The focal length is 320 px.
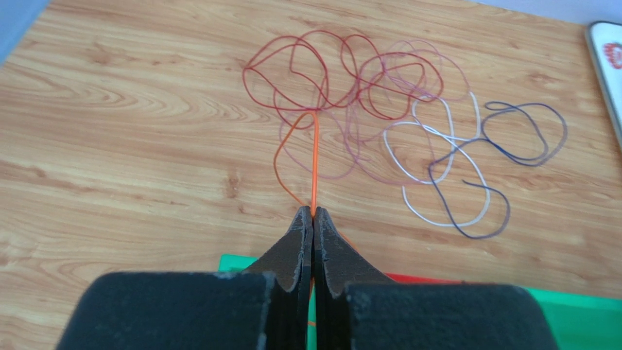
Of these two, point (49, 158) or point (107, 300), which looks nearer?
point (107, 300)

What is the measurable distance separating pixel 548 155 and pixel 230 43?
0.476 meters

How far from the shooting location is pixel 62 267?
31.2 centimetres

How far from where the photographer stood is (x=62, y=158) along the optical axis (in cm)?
35.6

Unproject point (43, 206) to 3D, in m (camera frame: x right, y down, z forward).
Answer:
(-0.290, 0.030, 0.333)

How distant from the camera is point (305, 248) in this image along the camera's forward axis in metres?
0.096

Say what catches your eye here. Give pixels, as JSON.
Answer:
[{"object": "thin orange cable", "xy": [315, 161]}, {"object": "dark blue strand", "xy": [526, 131]}]

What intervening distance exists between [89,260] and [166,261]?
0.076m

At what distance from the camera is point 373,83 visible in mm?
440

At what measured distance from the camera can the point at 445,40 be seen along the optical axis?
1.655ft

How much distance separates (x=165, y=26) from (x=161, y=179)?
0.791ft

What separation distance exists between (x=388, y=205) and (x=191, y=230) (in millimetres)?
226

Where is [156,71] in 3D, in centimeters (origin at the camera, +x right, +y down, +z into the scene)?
(-21.2, -14.2, 41.9)

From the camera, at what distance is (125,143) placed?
0.372 m

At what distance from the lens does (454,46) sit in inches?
19.70

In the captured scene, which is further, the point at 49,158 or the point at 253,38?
the point at 253,38

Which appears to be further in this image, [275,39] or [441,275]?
[275,39]

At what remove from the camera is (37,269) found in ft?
1.012
